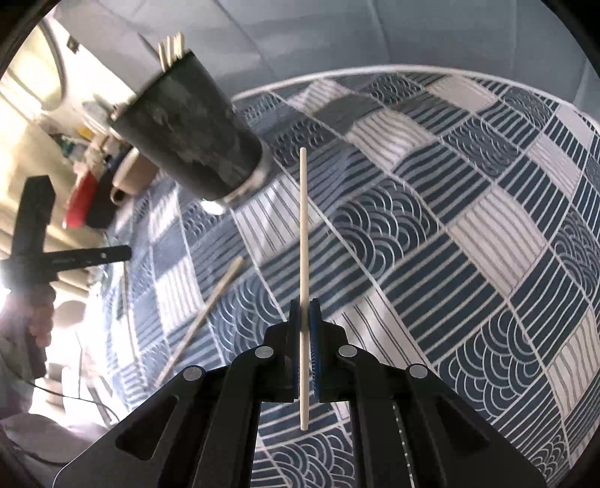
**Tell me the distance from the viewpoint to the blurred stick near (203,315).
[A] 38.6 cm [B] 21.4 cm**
[B] 21.4 cm

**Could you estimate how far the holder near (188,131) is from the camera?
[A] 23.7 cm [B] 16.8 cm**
[B] 16.8 cm

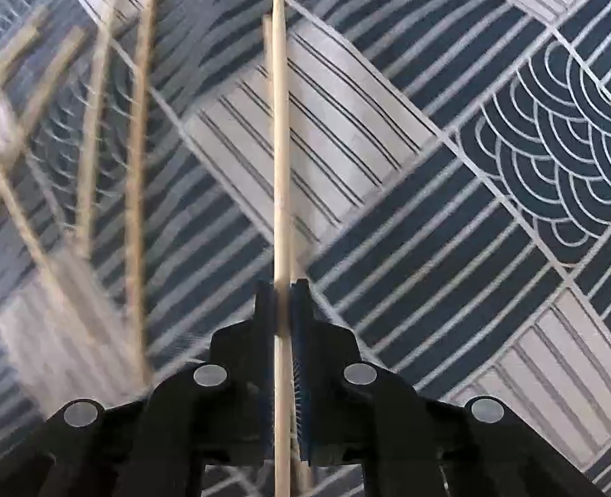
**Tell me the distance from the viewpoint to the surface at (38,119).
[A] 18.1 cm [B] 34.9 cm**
[A] 18.1 cm

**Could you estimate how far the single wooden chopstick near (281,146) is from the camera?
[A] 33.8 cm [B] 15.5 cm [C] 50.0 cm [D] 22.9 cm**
[B] 15.5 cm

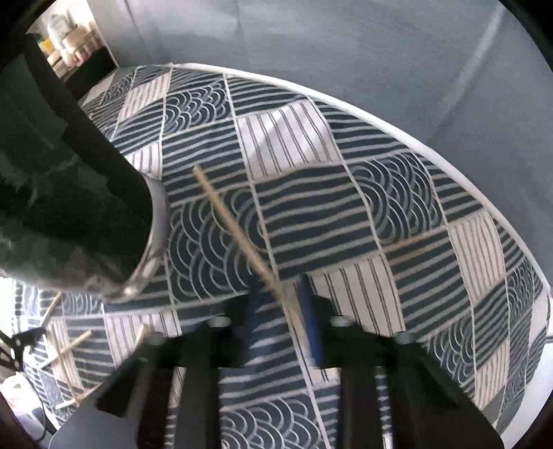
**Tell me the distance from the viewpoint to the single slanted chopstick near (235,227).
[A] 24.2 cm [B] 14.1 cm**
[B] 14.1 cm

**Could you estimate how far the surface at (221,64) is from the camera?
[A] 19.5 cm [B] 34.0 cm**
[A] 19.5 cm

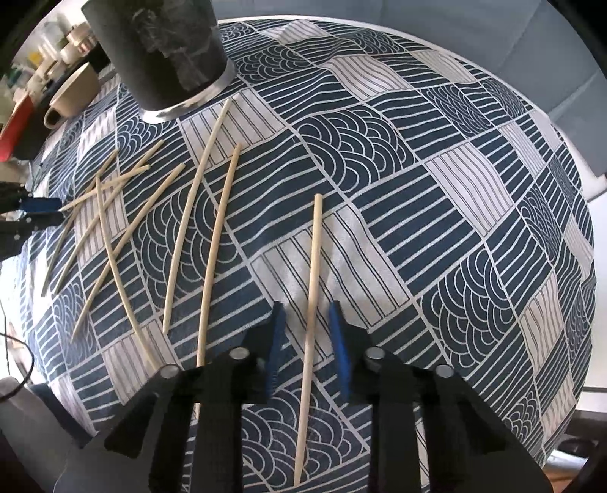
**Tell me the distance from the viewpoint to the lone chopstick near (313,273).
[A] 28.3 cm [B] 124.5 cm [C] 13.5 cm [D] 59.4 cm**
[C] 13.5 cm

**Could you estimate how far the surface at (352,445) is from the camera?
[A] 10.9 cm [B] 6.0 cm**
[A] 10.9 cm

